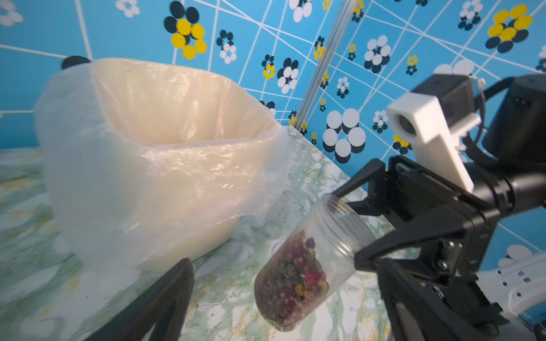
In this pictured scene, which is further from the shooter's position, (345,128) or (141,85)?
(345,128)

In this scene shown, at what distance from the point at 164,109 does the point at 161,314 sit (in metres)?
0.326

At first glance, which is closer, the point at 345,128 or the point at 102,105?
the point at 102,105

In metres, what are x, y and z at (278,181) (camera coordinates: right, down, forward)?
(-0.006, 0.030, 0.286)

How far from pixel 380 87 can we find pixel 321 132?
317 mm

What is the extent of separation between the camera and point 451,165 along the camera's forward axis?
0.150 meters

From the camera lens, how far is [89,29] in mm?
380

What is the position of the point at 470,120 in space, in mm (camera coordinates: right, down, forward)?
(128, -25, 130)

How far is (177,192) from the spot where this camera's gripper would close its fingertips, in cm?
13.7

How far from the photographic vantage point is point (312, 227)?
0.169 meters

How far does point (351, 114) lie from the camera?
833 millimetres

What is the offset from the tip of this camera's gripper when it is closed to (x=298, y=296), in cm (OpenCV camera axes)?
(1.5, 6.5, 7.7)

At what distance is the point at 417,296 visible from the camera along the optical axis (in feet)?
0.225

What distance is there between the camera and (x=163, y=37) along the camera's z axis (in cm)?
46.3

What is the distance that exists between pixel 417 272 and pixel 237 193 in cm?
18.5

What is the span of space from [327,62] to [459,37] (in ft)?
1.463

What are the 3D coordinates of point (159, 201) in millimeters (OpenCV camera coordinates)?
(-116, 36, 180)

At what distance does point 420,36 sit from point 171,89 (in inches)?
29.37

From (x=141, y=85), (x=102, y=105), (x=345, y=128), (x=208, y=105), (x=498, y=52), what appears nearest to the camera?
(x=102, y=105)

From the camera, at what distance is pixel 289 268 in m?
0.177

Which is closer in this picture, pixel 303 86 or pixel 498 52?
pixel 498 52

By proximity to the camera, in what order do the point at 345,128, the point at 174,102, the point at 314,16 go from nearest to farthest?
the point at 174,102 → the point at 314,16 → the point at 345,128

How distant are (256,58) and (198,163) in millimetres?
572

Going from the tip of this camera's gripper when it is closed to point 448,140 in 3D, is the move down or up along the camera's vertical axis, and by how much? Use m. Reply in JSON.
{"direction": "up", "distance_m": 0.064}

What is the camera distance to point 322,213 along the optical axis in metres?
0.170

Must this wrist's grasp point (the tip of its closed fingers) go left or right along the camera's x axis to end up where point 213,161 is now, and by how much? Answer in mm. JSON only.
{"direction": "left", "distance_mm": 72}

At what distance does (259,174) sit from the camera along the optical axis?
0.812ft
